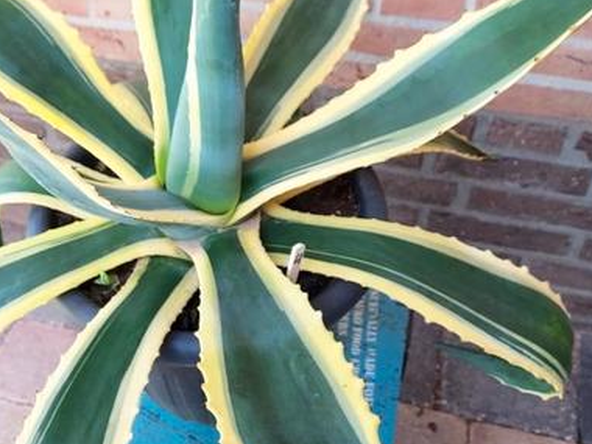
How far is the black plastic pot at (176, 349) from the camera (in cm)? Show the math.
Endpoints: (29, 215), (388, 215)
Physical size ≈ 39.8 cm
Apparent size = 388 - 29 = 359 px
Focal length ≈ 810 px
Distance = focal length * physical size / apparent size = 810 * 39.8 / 359 = 89.8 cm
